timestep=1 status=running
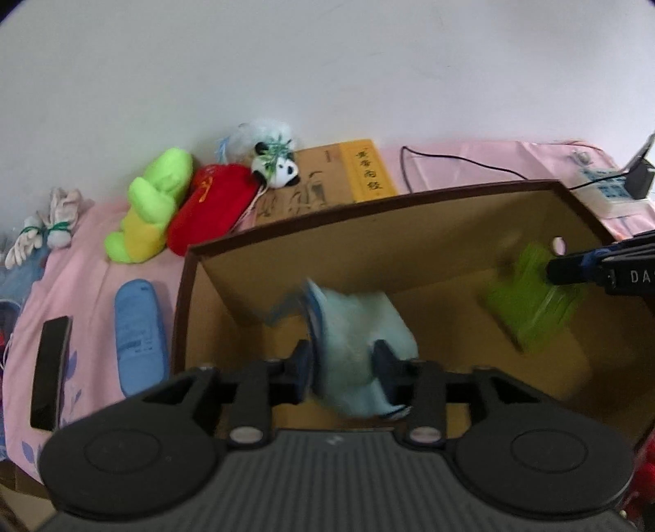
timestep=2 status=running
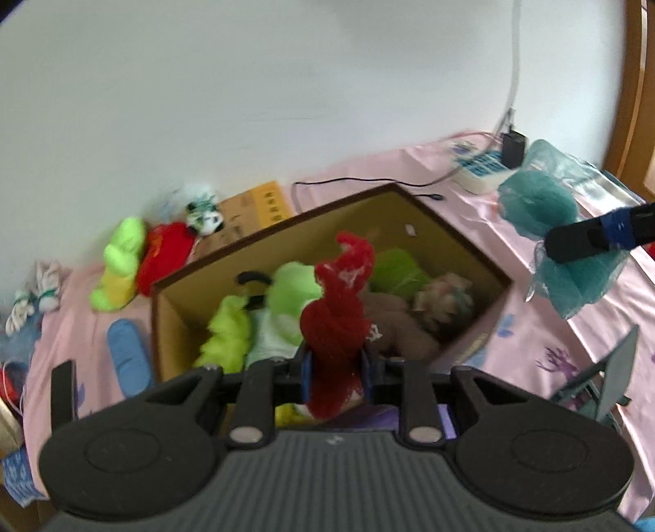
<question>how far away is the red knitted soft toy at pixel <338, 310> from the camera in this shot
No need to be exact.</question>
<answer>14 cm.</answer>
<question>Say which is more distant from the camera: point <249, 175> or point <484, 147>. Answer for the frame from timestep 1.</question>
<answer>Point <484, 147>.</answer>
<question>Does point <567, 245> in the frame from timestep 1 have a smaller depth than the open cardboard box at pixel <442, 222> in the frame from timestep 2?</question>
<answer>Yes.</answer>
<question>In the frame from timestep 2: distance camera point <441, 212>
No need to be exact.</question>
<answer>49 cm.</answer>
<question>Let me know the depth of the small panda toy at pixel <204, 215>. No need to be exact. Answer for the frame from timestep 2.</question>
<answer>50 cm.</answer>
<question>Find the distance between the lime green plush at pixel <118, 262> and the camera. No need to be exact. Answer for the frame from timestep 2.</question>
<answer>40 cm.</answer>
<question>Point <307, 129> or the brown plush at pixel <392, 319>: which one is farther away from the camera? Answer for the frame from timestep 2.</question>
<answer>Point <307, 129>.</answer>
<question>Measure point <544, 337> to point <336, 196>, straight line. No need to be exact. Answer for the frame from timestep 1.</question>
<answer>29 cm.</answer>
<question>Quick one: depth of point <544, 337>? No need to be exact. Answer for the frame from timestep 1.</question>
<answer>22 cm.</answer>
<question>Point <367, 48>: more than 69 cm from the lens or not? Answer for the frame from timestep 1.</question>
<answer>No.</answer>
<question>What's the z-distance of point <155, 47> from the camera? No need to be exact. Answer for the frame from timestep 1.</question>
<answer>29 cm.</answer>
